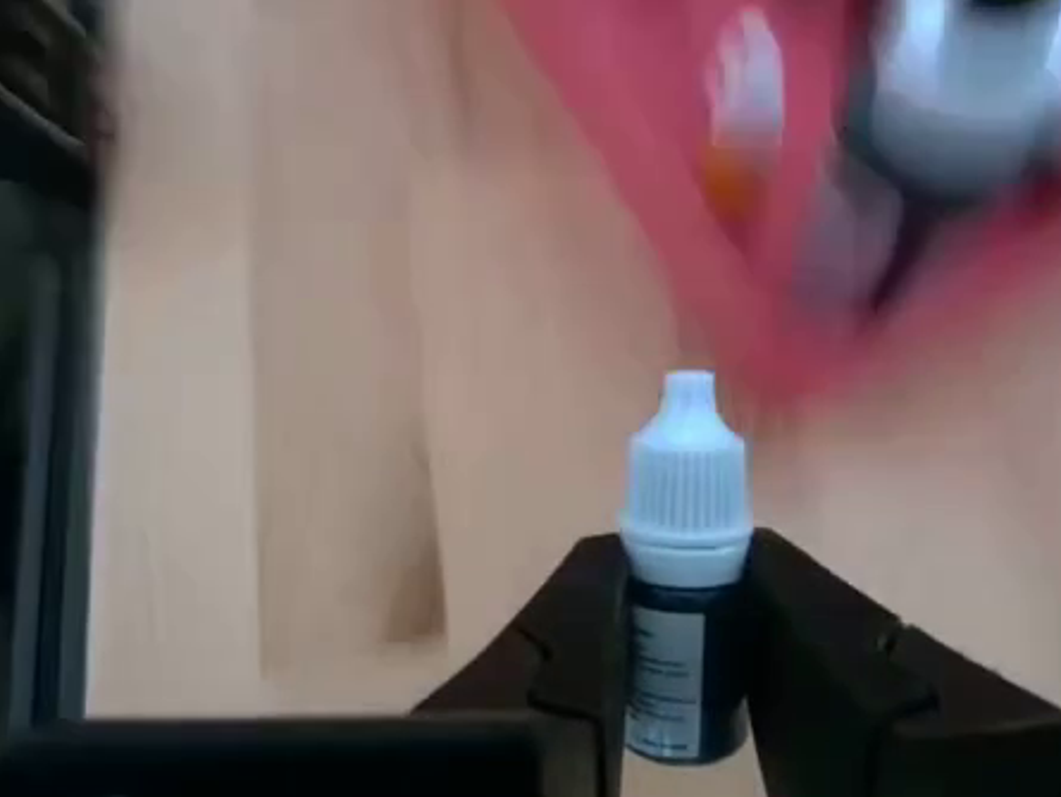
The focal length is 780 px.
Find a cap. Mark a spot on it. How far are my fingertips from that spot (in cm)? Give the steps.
Where the fingertips would meet: at (677, 558), depth ≈ 10.9 cm
Cap: at (687, 526), depth ≈ 9.0 cm
Ahead = object depth - fingertip depth = 9.0 - 10.9 = -1.9 cm
Right of the fingertips ≈ -0.1 cm
Down from the fingertips ≈ -0.7 cm
Straight-line distance = sqrt(ahead^2 + right^2 + down^2) = sqrt((-1.9)^2 + (-0.1)^2 + (-0.7)^2) = 2.0 cm
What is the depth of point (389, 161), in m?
0.222
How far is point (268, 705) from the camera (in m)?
0.180
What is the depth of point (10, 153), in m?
0.209
